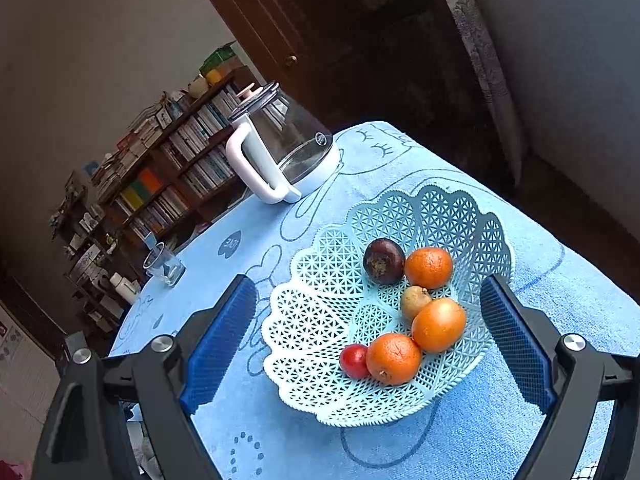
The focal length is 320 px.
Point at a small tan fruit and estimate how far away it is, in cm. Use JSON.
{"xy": [415, 302], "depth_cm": 22.4}
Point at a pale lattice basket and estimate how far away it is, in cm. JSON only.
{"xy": [317, 350], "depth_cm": 24.8}
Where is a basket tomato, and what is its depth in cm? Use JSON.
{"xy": [354, 361], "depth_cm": 21.3}
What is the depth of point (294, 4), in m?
1.588
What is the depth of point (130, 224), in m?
2.008
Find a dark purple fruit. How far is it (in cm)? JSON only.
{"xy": [383, 261], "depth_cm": 27.5}
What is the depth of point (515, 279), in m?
0.214
